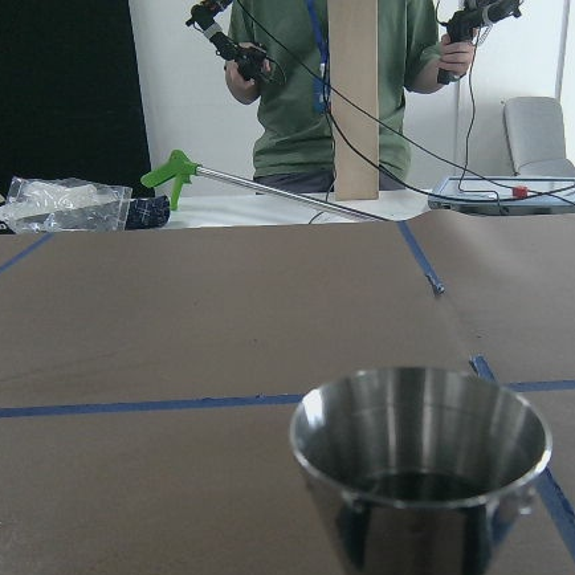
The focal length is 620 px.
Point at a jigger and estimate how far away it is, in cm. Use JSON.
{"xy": [420, 460], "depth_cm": 13.2}
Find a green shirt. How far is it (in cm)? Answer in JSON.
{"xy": [296, 145], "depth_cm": 156.8}
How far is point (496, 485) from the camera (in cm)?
12.2
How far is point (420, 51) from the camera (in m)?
1.55
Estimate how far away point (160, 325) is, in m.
0.45
